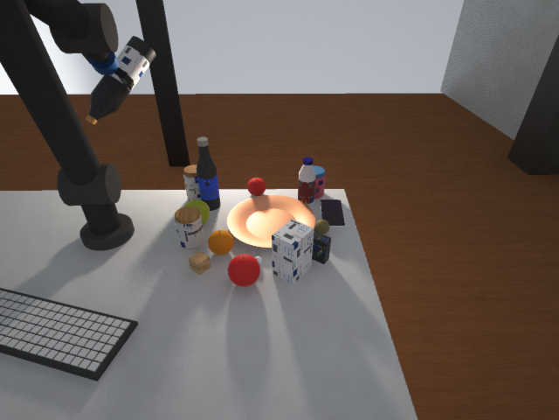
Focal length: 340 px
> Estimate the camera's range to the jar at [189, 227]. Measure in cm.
89.8
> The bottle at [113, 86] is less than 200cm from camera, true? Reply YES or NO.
YES
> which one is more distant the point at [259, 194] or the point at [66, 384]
point at [259, 194]
